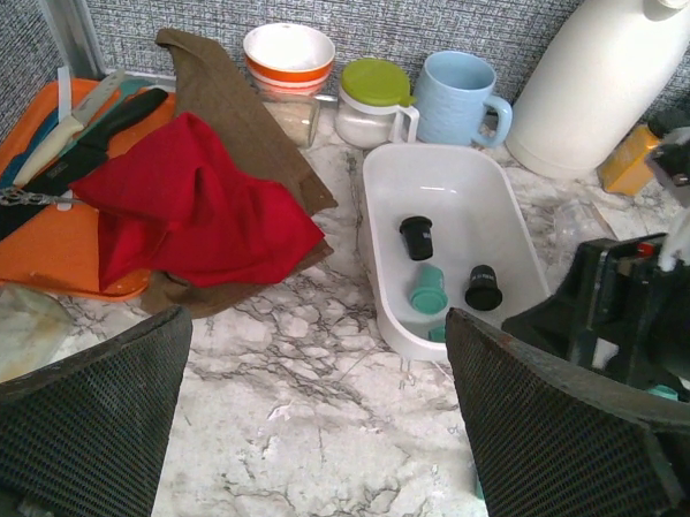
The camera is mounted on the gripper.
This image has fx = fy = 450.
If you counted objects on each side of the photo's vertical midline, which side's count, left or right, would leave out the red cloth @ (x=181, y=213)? Right
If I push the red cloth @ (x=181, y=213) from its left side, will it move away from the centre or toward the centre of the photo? Toward the centre
